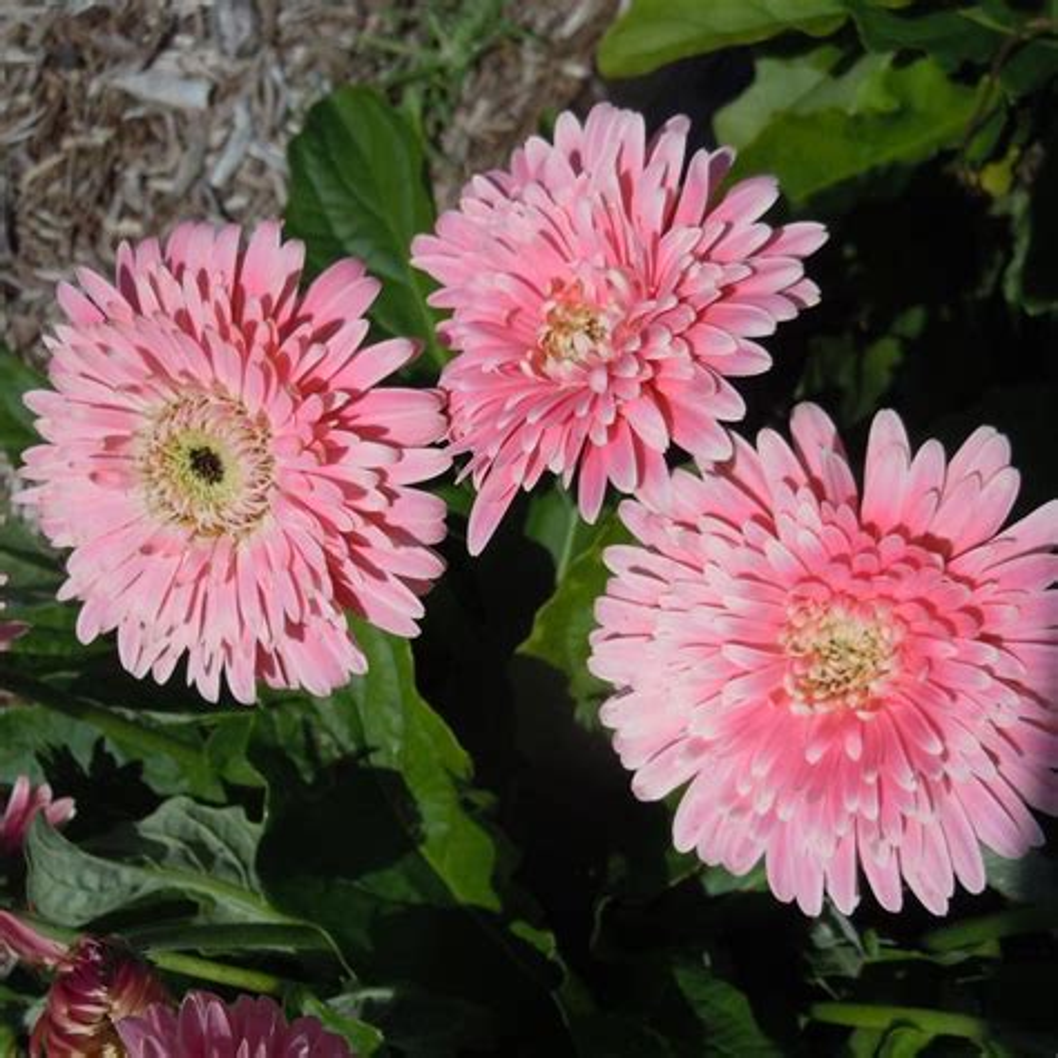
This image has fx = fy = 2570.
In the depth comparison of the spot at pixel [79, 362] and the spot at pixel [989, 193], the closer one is the spot at pixel [79, 362].
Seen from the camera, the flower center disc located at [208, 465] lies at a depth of 51.9 centimetres.
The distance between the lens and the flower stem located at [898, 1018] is 55.3 centimetres.
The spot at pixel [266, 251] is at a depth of 50.7 centimetres.
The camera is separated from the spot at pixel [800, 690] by 49.3 centimetres.
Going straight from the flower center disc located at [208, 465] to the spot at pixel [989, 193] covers 26.8 centimetres.
